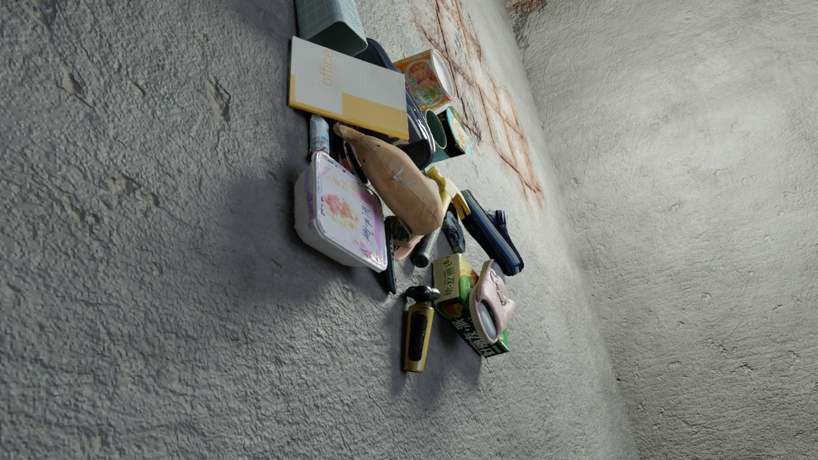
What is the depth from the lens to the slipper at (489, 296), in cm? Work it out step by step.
Edges: (490, 259), (493, 343)
True size across the line of sight ~ 17.0 cm
Apparent size = sqrt((493 - 490)**2 + (343 - 259)**2) = 84 px
Focal length ~ 590 px
Depth = focal length * true size / apparent size = 590 * 17.0 / 84 = 119.4 cm
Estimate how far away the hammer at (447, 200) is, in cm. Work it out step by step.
Edges: (436, 167), (419, 268)
True size across the line of sight ~ 21.2 cm
Apparent size = sqrt((436 - 419)**2 + (268 - 167)**2) = 102 px
Depth = focal length * true size / apparent size = 590 * 21.2 / 102 = 122.6 cm
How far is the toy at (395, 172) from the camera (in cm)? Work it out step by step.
Edges: (336, 123), (431, 231)
True size across the line of sight ~ 22.5 cm
Apparent size = sqrt((431 - 336)**2 + (231 - 123)**2) = 144 px
Depth = focal length * true size / apparent size = 590 * 22.5 / 144 = 92.2 cm
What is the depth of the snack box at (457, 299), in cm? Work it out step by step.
Edges: (439, 258), (490, 356)
True size across the line of sight ~ 23.0 cm
Apparent size = sqrt((490 - 439)**2 + (356 - 258)**2) = 110 px
Depth = focal length * true size / apparent size = 590 * 23.0 / 110 = 123.4 cm
